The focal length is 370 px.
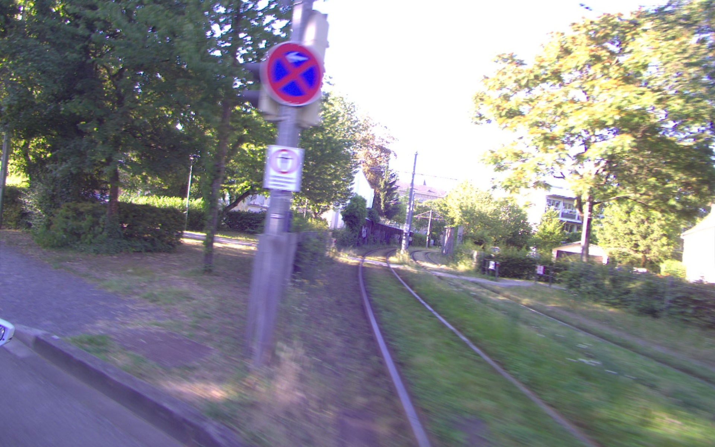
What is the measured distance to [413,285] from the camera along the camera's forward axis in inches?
465

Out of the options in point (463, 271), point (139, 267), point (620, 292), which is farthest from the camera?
point (463, 271)

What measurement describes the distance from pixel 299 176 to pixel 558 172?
20.8 meters

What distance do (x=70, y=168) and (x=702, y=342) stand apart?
547 inches

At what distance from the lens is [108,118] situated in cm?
848

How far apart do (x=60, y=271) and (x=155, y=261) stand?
6.99 ft

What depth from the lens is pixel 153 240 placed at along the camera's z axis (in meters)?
10.7

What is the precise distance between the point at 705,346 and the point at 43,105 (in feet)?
49.2

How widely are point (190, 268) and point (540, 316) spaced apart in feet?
27.6

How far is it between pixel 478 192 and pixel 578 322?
2517 cm

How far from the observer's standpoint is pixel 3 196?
11.5 metres

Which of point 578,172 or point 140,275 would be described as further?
point 578,172

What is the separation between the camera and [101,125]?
8.37 meters

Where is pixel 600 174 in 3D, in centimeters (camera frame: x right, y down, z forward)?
(1140, -270, 1739)

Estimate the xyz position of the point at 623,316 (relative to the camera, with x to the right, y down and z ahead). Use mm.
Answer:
(6772, 2040, 9410)

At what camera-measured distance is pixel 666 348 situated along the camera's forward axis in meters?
6.88

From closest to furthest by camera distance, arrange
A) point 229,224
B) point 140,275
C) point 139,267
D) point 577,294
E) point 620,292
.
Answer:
1. point 140,275
2. point 139,267
3. point 620,292
4. point 577,294
5. point 229,224

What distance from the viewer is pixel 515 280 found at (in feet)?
62.0

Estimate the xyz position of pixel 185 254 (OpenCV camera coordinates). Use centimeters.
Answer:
(-512, 60, 1085)

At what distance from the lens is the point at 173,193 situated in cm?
2777

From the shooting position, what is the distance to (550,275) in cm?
2032

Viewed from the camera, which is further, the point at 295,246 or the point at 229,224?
the point at 229,224

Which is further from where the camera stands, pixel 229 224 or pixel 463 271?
pixel 229 224
